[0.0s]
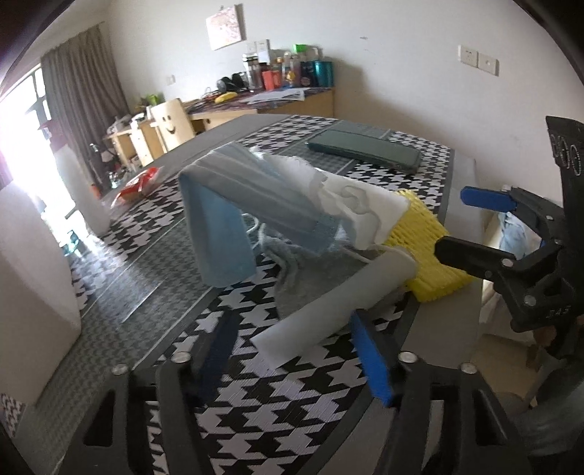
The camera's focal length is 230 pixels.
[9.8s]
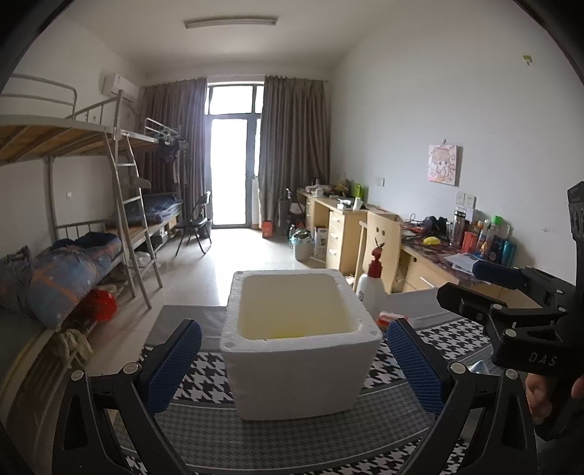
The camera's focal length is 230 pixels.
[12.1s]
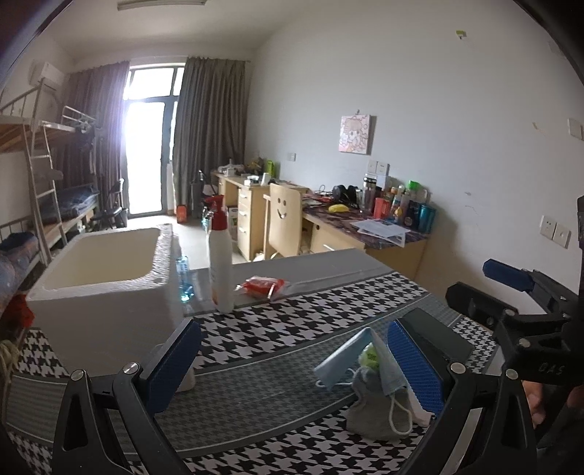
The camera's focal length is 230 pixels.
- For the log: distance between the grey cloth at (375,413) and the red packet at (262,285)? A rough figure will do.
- 12 inches
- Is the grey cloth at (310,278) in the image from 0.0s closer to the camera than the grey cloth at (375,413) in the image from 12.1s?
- Yes
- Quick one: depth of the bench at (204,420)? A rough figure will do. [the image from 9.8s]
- 10 inches
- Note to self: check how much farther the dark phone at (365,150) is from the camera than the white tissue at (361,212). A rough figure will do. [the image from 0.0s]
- 6 inches
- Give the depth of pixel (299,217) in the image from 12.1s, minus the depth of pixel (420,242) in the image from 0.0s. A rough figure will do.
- 39 inches
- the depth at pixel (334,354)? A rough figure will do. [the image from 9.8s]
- 8 inches
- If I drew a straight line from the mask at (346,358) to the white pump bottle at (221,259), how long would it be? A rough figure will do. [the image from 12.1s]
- 9 inches
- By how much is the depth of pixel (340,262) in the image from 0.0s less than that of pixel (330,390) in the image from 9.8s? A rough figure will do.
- 4 inches
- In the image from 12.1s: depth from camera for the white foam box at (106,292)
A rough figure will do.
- 5 inches
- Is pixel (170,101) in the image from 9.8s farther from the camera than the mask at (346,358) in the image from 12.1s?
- Yes
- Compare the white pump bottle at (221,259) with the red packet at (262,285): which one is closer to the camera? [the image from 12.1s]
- The white pump bottle
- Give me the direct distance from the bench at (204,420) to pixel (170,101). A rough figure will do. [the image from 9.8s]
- 164 inches
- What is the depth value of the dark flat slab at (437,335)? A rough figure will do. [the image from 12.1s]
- 13 inches
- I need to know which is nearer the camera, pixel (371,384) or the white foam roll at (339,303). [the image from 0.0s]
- Pixel (371,384)
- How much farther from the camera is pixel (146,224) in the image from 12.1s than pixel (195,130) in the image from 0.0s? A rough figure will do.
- 75 inches
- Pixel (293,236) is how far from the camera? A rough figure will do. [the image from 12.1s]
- 48 inches
